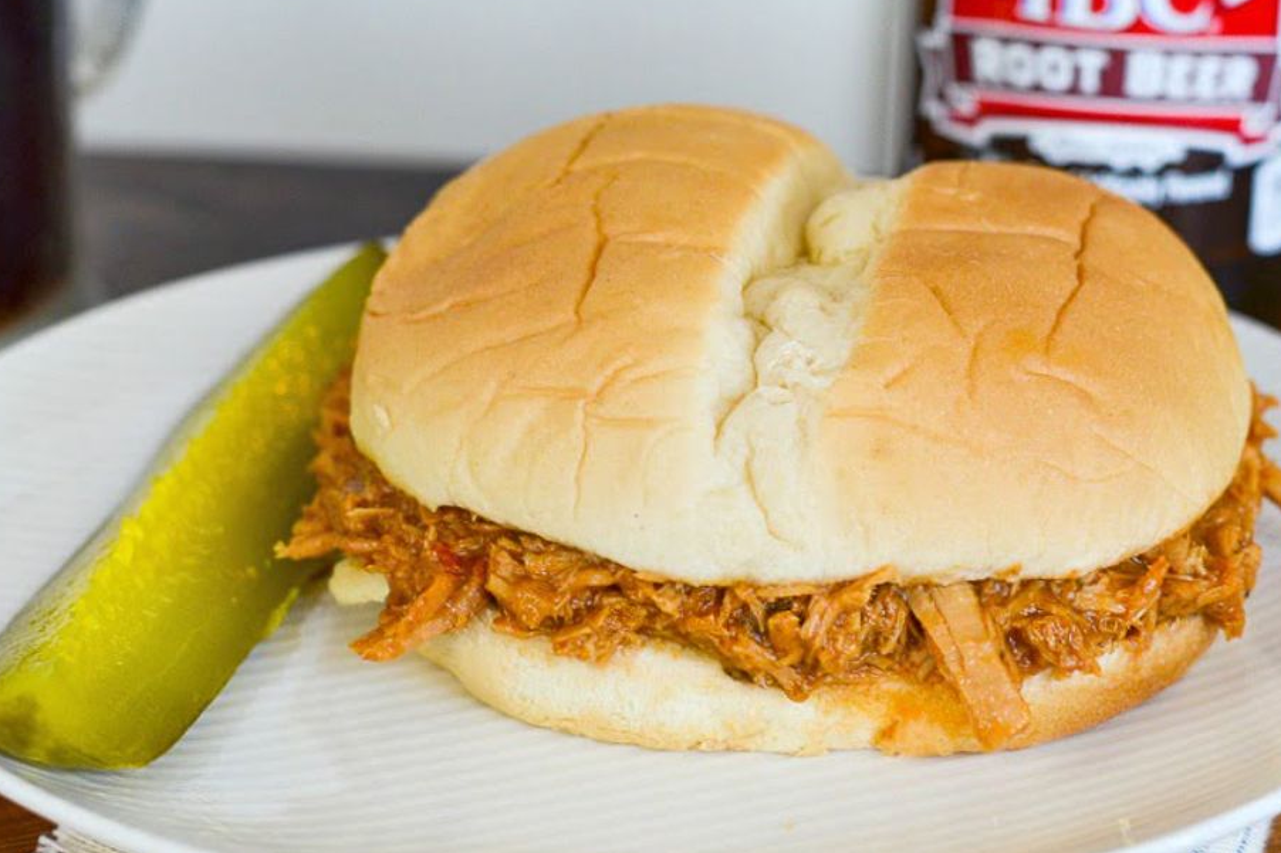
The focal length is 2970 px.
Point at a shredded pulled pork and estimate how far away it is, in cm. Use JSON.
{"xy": [784, 615], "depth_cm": 34.0}
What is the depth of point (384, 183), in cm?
60.5
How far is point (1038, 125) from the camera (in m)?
0.460
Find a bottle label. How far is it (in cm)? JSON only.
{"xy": [1119, 43], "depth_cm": 44.9}
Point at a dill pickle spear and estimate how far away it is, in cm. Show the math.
Location: (173, 562)
Opposite edges: (30, 761), (384, 256)
Size in pixels = √((384 - 30)² + (761 - 256)²) = 617 px
Real size ≈ 7.5 cm
Distance from the camera = focal length × real size / size in pixels = 2970 × 7.5 / 617 = 36.1 cm
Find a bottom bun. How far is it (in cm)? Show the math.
Location: (761, 714)
Opposite edges: (333, 591), (1163, 686)
Size in pixels = √((1163 - 333)² + (686 - 591)²) = 835 px
Real size ≈ 9.8 cm
Distance from the camera = focal length × real size / size in pixels = 2970 × 9.8 / 835 = 34.9 cm
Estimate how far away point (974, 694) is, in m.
0.340
